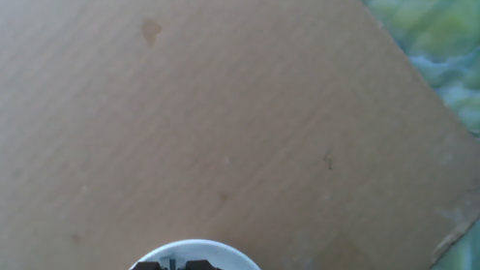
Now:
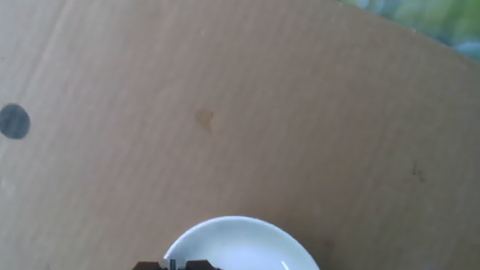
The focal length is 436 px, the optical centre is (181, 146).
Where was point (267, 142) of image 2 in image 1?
[203, 79]
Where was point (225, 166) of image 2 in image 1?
[153, 87]
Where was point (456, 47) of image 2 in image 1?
[410, 58]
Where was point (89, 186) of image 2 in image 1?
[3, 53]
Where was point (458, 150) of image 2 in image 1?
[372, 153]
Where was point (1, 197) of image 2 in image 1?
out of view
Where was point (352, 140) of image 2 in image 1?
[283, 108]
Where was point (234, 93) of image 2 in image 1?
[190, 16]
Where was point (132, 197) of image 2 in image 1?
[45, 82]
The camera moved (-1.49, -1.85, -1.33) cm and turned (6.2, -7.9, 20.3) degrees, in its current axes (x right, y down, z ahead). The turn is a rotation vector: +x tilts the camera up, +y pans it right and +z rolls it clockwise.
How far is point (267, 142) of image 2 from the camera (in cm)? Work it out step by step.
Match in image 1: (203, 79)
Lens distortion: small
With the camera's turn undone = (203, 79) rotated by (-6.2, 7.9, -20.3) degrees = (246, 111)
Disparity in y = 111 - 142 = -31 px
Pixels from centre = 111 - 146 = -35 px
Depth = (focal length * move down - pixels from centre * move ahead) / disparity = (436 * (-1.85) - (-35) * (-1.33)) / (-31) = (-806.6 - 46.55) / (-31) = -853.15 / (-31) = 27.5 cm
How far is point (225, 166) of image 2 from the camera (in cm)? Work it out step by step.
Match in image 1: (153, 87)
Lens distortion: small
With the camera's turn undone = (153, 87) rotated by (-6.2, 7.9, -20.3) degrees = (202, 136)
Disparity in y = 136 - 166 = -30 px
Pixels from centre = 136 - 146 = -10 px
Depth = (focal length * move down - pixels from centre * move ahead) / disparity = (436 * (-1.85) - (-10) * (-1.33)) / (-30) = (-806.6 - 13.3) / (-30) = -819.9 / (-30) = 27.3 cm
